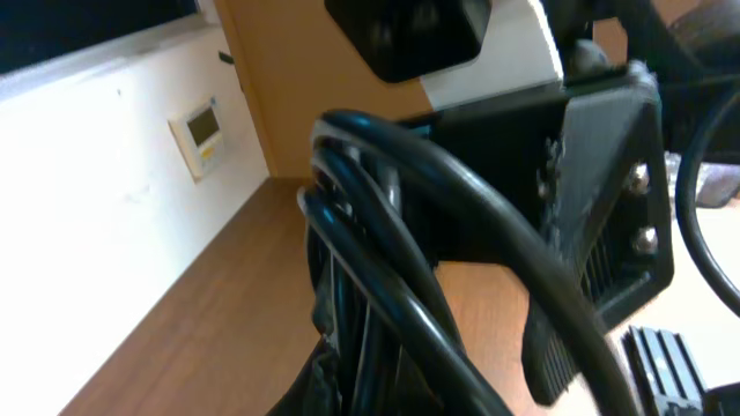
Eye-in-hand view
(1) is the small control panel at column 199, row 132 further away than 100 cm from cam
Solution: No.
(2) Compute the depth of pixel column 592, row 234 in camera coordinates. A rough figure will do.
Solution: 9 cm.
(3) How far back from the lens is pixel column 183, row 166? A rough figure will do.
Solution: 71 cm.
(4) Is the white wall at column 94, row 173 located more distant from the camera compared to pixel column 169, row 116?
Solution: No.
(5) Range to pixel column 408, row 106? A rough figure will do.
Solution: 79 cm.
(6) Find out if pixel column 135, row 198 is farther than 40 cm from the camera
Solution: Yes.
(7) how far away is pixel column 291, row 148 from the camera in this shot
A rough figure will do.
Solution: 93 cm.
